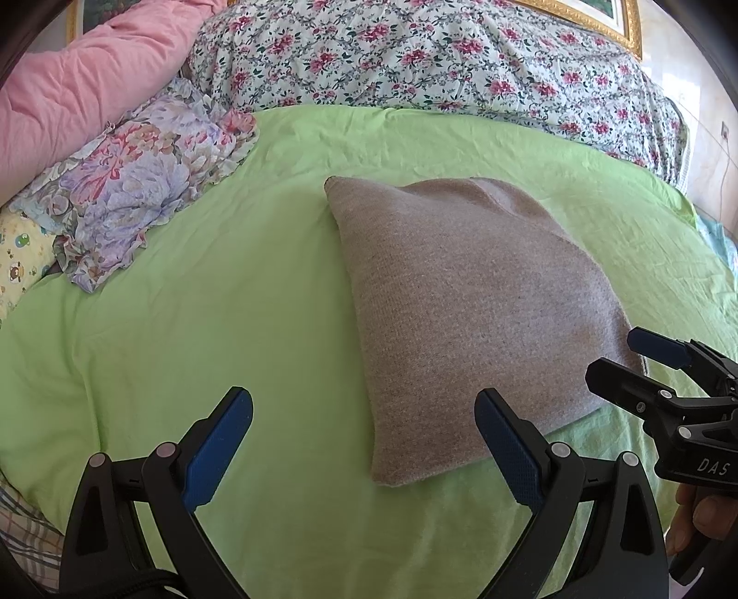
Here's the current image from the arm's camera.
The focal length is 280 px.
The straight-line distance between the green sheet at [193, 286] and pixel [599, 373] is 13.3 in.
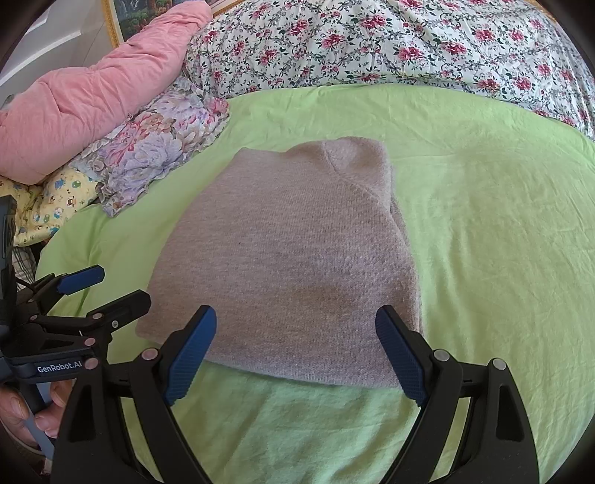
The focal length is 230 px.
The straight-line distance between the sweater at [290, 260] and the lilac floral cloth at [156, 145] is 21.7 in.
